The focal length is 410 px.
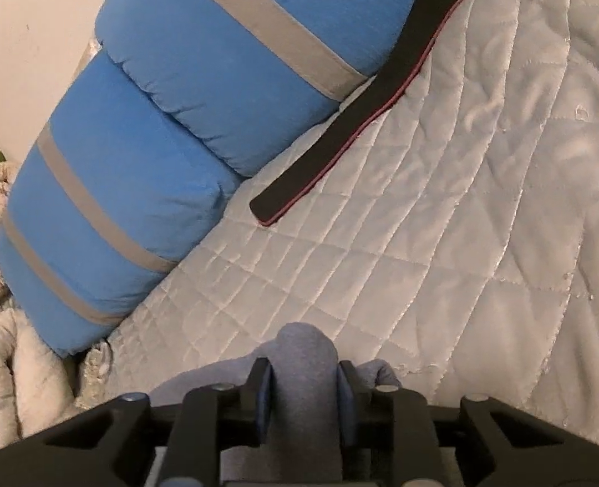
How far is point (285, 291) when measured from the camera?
1.090ft

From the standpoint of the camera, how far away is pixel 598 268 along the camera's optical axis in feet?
0.414

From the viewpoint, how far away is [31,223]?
2.054 ft

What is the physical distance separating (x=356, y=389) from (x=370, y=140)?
276 mm

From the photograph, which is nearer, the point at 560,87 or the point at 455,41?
the point at 560,87

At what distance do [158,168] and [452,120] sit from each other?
0.392 meters

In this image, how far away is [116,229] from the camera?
584 millimetres

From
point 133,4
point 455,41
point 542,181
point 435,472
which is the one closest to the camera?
point 435,472

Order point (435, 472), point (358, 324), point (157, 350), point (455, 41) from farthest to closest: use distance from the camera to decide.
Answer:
point (157, 350) > point (455, 41) > point (358, 324) > point (435, 472)

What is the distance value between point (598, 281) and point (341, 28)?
336 millimetres

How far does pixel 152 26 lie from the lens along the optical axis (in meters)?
0.416

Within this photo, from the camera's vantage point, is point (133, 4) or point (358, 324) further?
point (133, 4)

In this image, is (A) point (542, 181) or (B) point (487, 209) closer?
(A) point (542, 181)

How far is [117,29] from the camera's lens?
17.24 inches

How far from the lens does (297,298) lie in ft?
1.018

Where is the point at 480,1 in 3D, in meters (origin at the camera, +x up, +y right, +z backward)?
(0.192, 0.140, -0.259)

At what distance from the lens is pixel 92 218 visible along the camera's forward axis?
0.584 m

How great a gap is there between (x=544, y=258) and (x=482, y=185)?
0.223ft

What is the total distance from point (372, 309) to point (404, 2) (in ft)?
0.950

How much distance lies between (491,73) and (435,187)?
9.1 centimetres

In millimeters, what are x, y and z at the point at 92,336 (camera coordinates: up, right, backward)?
(-183, -417, -740)

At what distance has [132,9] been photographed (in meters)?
0.415

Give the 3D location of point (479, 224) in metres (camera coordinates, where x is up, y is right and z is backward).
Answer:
(0.010, 0.092, -0.196)
